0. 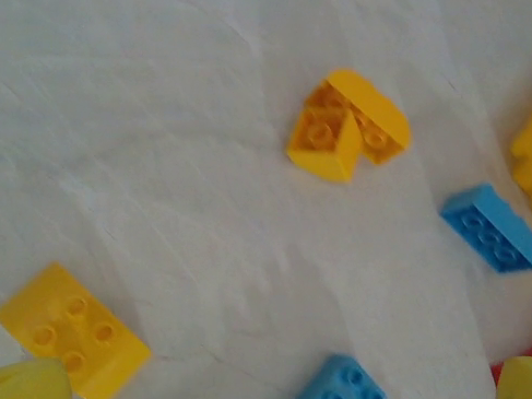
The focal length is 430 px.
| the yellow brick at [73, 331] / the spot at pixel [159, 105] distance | 124mm |
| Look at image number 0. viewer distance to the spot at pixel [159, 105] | 239mm |
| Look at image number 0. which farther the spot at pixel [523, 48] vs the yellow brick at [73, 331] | the spot at pixel [523, 48] |
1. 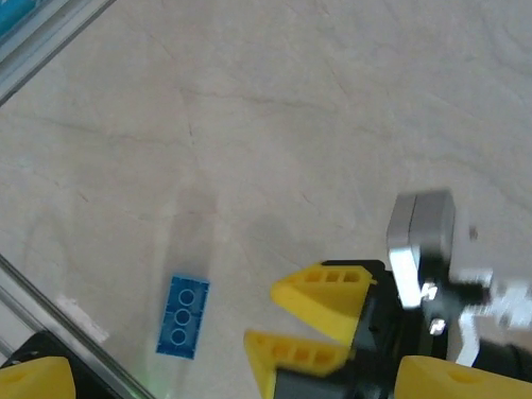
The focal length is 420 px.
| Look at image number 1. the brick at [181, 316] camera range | 323mm |
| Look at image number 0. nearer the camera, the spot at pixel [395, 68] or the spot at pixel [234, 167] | the spot at pixel [234, 167] |
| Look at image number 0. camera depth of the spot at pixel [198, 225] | 228mm |
